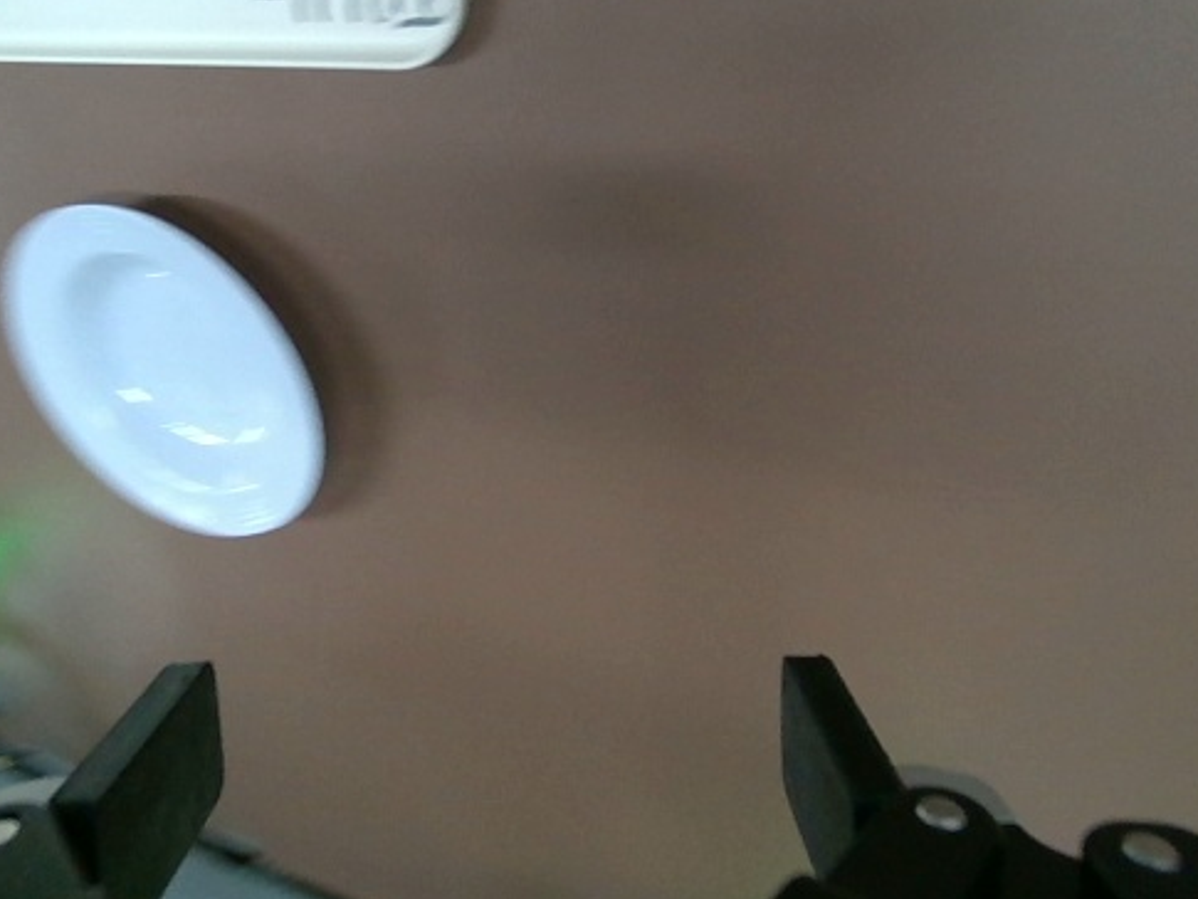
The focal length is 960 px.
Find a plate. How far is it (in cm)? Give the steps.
Position in the image: (156, 364)
Edges: (22, 229), (303, 510)
Size in pixels = √((303 - 22)² + (510 - 229)²) = 397 px
Physical size ≈ 22.3 cm
Distance from the camera = focal length · physical size / size in pixels = 960 · 22.3 / 397 = 53.9 cm
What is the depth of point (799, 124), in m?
0.372
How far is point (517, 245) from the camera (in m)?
0.450
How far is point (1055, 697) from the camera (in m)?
0.446
